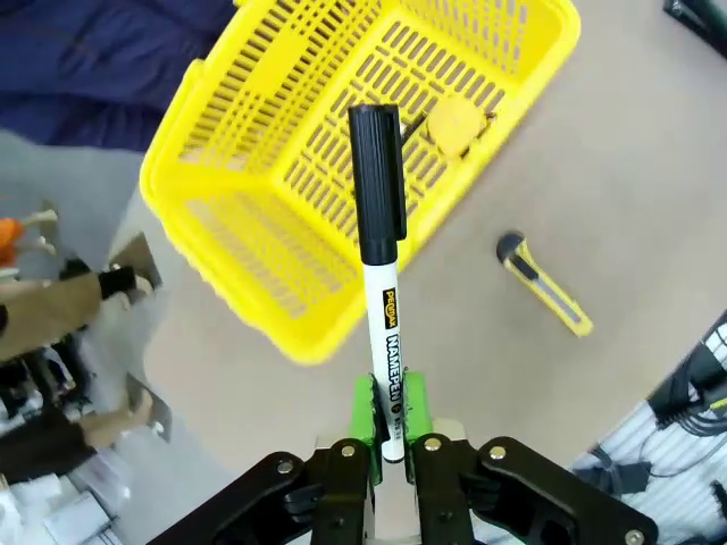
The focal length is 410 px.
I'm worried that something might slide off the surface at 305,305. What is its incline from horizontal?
about 81°
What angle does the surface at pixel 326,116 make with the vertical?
about 86°
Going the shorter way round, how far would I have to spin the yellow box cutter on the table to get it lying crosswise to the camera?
about 42°
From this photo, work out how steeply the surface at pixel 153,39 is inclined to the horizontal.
about 79°
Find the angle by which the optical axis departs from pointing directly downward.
about 22°
